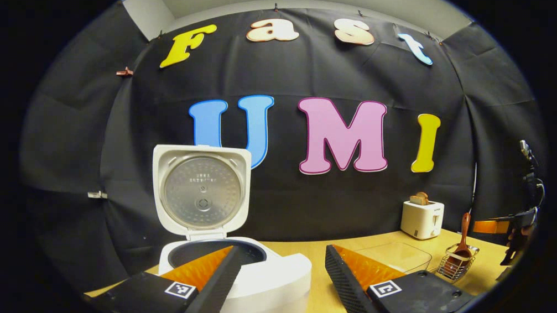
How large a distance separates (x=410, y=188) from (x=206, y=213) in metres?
0.784

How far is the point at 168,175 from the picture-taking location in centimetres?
35.2

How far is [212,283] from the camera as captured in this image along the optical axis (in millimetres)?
73

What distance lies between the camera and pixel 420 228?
49.1 cm

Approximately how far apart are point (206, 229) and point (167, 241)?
492mm

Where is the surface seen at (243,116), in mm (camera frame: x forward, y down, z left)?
(624, -165, 129)

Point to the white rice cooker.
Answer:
(255, 291)

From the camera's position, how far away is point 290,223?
2.149 feet

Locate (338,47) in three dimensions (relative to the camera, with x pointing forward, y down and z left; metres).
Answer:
(0.609, -0.554, -0.257)

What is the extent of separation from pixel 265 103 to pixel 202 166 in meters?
0.357

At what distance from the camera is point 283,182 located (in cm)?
63.6

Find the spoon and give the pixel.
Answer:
(463, 239)

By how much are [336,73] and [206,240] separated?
2.546 ft

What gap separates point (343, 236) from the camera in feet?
2.108

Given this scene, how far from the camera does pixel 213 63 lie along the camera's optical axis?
0.638 meters

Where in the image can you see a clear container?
[396, 255]

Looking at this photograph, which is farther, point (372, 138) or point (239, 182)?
point (372, 138)

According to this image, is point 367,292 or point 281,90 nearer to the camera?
point 367,292

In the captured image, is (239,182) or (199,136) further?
(199,136)

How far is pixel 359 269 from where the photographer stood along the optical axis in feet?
0.277
